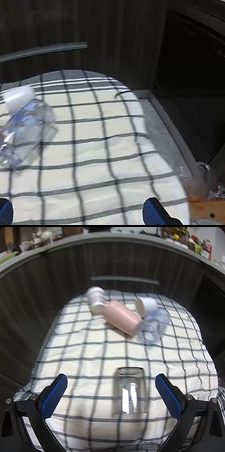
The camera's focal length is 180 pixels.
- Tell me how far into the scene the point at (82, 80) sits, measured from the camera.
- The range from the camera to the point at (82, 80) is 49.2 cm.
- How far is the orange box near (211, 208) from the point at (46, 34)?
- Measured in 3D, the distance from the orange box near (211, 208) to the point at (46, 34) is 97.4 cm.
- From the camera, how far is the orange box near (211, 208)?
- The orange box near (211, 208) lies at roughly 47.2 cm from the camera.
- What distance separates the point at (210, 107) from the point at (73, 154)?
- The distance separating the point at (210, 107) and the point at (73, 154) is roughly 62.0 cm.
